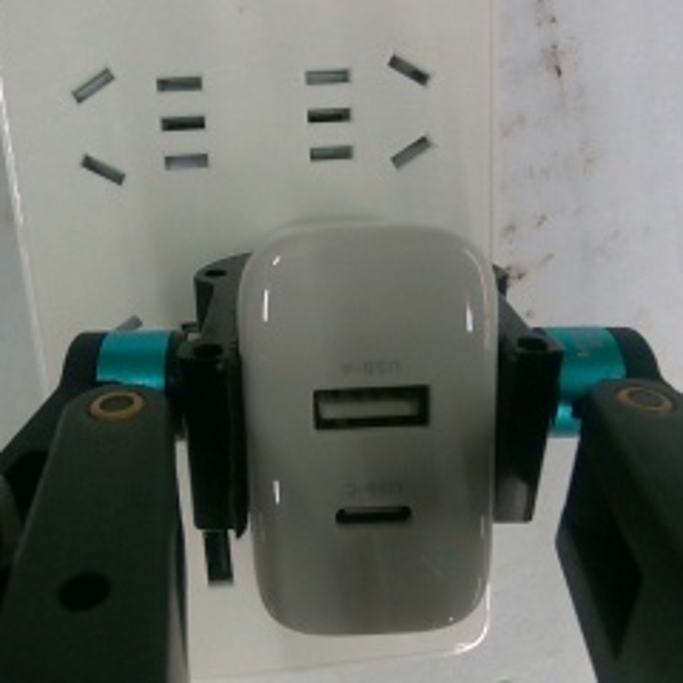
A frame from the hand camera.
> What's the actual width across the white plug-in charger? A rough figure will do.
33 millimeters
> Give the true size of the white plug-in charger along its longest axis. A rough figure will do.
59 millimeters
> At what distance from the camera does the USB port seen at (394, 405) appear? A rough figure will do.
83 millimeters
